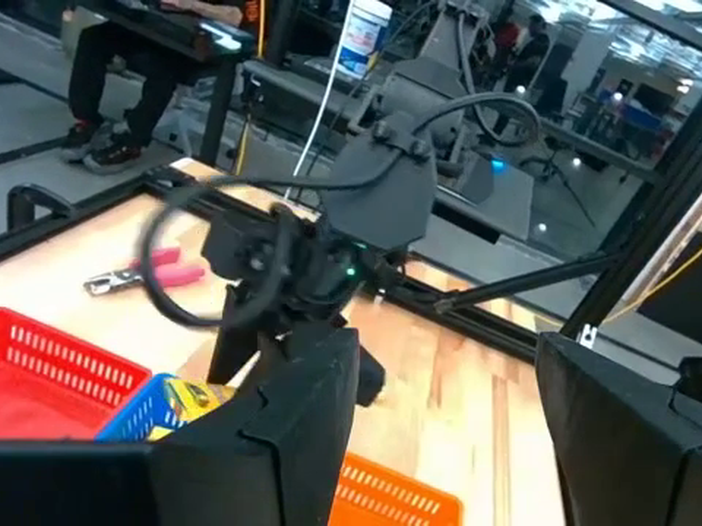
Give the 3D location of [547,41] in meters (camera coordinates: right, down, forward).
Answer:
(1.360, -1.534, 3.140)

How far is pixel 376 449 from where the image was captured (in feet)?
1.739

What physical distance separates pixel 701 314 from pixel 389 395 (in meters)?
3.358

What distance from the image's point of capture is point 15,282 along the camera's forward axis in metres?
0.565

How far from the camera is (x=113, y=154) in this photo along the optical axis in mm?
2597

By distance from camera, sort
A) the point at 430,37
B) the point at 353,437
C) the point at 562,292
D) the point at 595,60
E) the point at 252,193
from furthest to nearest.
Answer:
1. the point at 595,60
2. the point at 562,292
3. the point at 252,193
4. the point at 353,437
5. the point at 430,37

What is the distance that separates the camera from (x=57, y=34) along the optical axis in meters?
3.815

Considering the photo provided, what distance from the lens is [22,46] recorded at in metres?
3.658

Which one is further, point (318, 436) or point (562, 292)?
point (562, 292)

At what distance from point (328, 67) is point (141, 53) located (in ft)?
4.675

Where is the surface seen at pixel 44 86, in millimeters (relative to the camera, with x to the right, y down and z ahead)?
(-1931, -1119, 3216)

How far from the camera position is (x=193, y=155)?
301.8cm

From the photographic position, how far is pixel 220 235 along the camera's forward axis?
313 millimetres

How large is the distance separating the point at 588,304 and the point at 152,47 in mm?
2312

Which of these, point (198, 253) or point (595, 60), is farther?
point (595, 60)

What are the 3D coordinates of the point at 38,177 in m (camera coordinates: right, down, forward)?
(-1.434, -0.395, 2.344)

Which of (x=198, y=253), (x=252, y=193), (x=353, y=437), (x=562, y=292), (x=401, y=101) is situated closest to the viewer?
(x=401, y=101)

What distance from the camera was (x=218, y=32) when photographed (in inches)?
87.40

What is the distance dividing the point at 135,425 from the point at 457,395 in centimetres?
40.5

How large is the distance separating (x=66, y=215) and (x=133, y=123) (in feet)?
6.981

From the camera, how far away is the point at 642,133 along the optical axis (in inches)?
129.10

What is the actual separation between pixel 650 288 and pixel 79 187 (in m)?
3.493

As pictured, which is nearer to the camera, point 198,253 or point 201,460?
point 201,460
